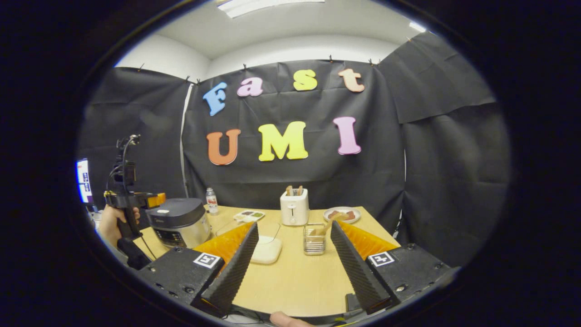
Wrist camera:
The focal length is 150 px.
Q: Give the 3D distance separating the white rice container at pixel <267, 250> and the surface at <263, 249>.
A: 13 mm.
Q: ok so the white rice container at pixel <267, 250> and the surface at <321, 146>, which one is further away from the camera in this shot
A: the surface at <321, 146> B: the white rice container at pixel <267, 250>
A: A
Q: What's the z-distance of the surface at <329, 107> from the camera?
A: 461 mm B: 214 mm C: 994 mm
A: C
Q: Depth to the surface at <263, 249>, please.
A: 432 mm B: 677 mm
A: A
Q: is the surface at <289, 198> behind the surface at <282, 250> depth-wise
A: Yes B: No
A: A
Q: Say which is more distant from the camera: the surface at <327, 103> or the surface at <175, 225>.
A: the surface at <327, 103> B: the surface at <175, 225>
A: A
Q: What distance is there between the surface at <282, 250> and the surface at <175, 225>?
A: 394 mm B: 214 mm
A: A
